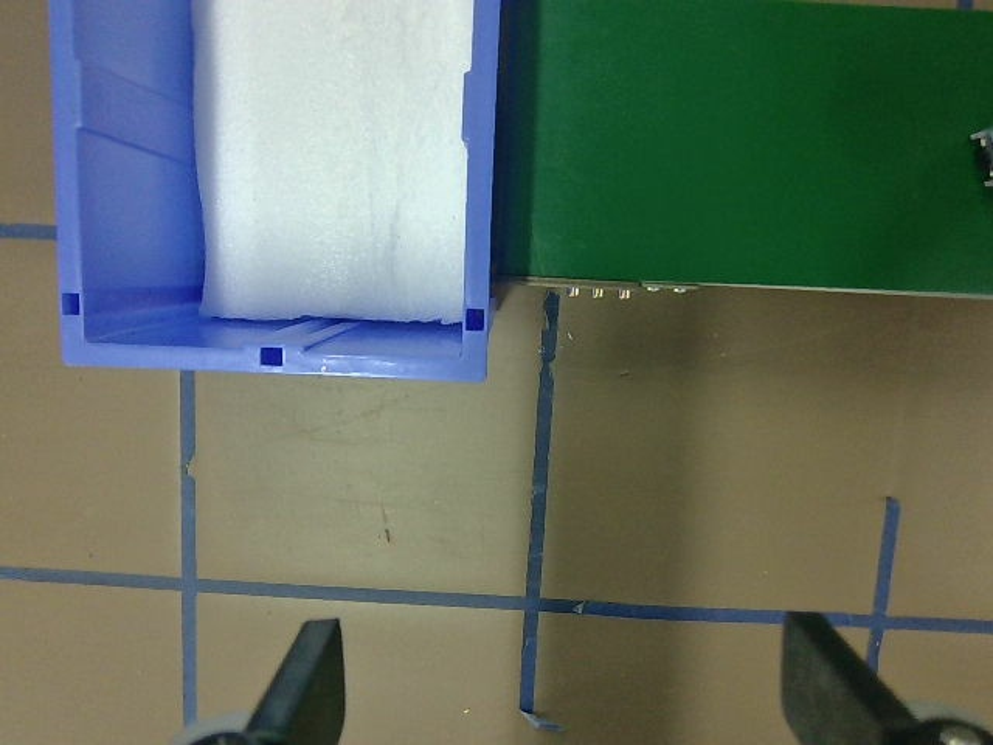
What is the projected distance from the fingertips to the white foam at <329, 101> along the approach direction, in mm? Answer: 282 millimeters.
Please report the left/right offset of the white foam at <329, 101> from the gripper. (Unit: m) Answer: 0.115 meters to the left.
